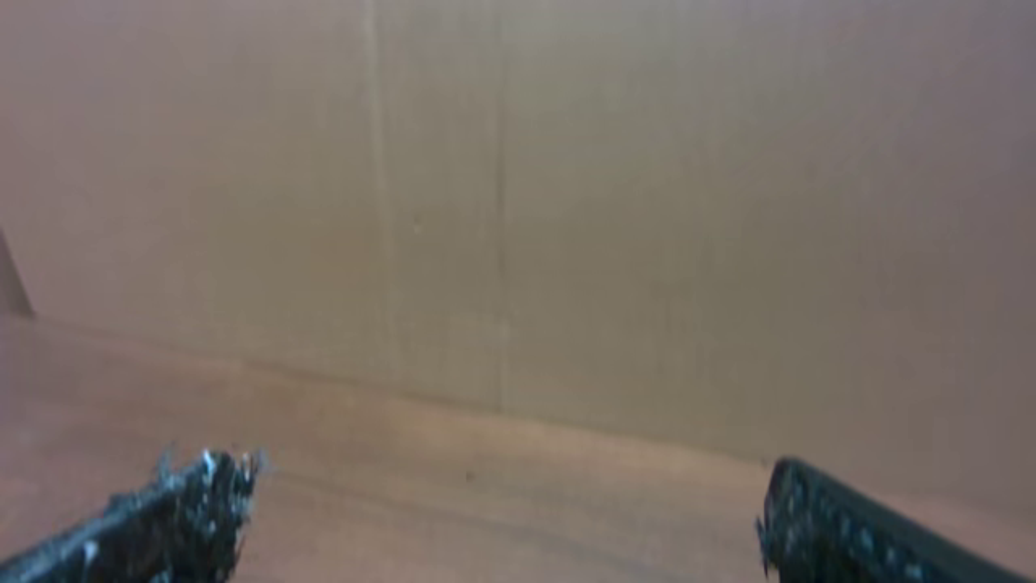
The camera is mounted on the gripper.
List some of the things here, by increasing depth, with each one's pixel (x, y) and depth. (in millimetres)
1. brown cardboard panel: [745, 227], 471 mm
2. brown cardboard panel: [439, 78], 505 mm
3. brown cardboard panel: [199, 175], 649 mm

